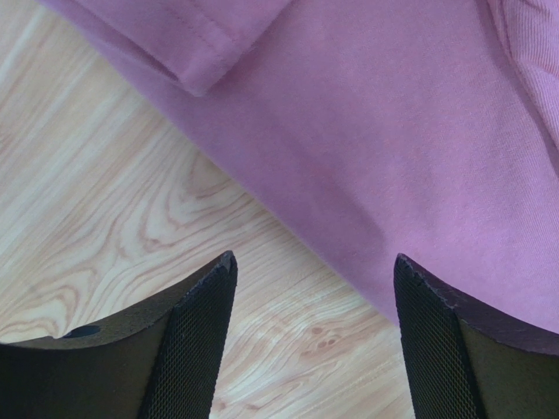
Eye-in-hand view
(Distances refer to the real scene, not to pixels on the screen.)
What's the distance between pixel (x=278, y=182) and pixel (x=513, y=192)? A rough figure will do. 0.10 meters
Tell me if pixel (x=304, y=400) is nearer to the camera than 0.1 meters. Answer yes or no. no
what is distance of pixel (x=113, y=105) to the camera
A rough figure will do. 0.15 meters
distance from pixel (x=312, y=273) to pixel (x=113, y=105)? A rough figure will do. 0.11 meters
